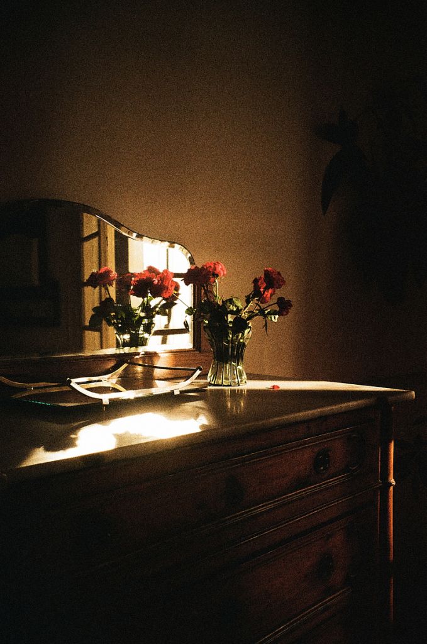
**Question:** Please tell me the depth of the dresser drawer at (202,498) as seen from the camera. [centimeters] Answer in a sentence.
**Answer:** Along the camera's viewing axis, the dresser drawer at (202,498) is 167.0cm out.

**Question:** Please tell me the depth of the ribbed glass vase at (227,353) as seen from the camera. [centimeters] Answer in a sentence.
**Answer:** Along the camera's viewing axis, the ribbed glass vase at (227,353) is 222.4cm out.

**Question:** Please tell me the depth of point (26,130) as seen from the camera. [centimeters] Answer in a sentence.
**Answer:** Along the camera's viewing axis, point (26,130) is 214.4cm out.

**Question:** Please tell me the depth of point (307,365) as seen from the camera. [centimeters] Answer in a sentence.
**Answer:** Along the camera's viewing axis, point (307,365) is 299.3cm out.

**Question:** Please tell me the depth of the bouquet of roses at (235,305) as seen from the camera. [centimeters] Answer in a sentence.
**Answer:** Along the camera's viewing axis, the bouquet of roses at (235,305) is 224.4cm out.

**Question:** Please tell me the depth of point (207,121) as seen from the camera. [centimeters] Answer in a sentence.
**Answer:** Along the camera's viewing axis, point (207,121) is 260.3cm out.

